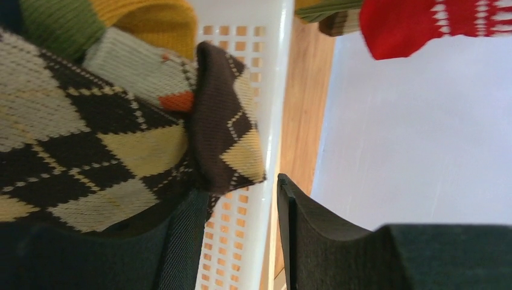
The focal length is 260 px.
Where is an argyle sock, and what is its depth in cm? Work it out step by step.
Position in the image: (144, 69)
Opposite edges: (95, 44), (192, 92)
Span in the image = √((192 - 95)² + (92 - 44)²) = 108 px
True span ≈ 3.9 cm
Depth = focal length · true span / span in the image = 260 · 3.9 / 108 = 9.4 cm
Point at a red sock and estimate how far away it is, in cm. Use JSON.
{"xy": [400, 23], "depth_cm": 19.7}
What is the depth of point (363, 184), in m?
0.554
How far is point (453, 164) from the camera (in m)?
0.463
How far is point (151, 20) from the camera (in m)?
0.092
